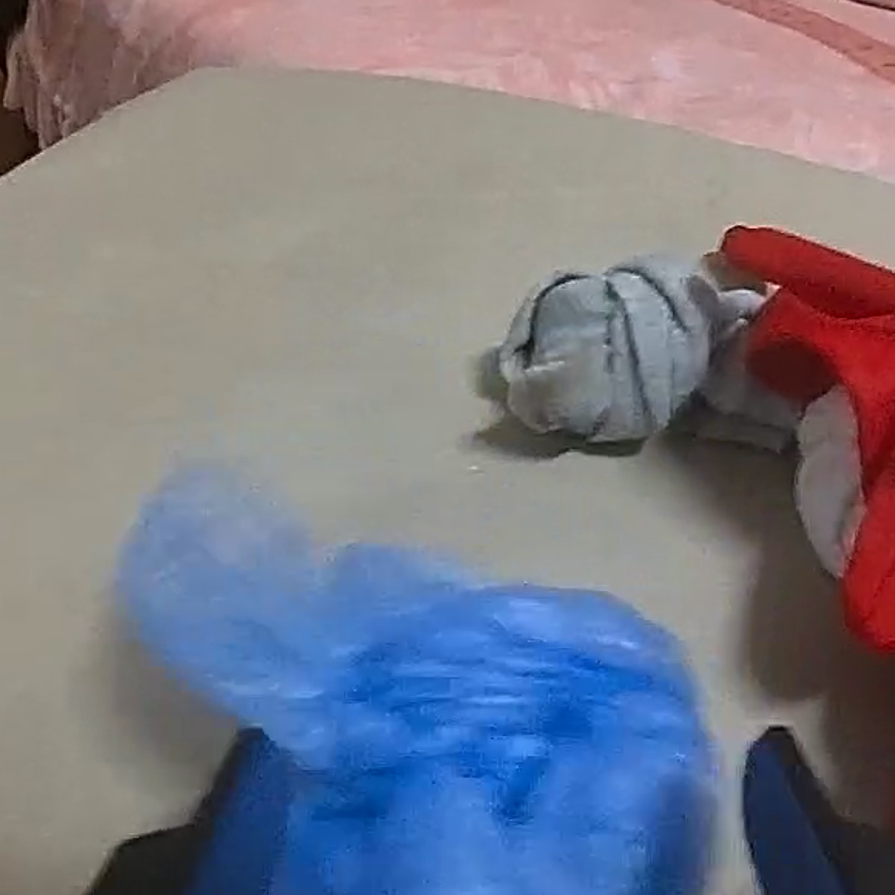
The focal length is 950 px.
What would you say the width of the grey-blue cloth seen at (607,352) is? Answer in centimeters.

4.8

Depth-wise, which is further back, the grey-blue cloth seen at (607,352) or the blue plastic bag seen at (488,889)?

grey-blue cloth

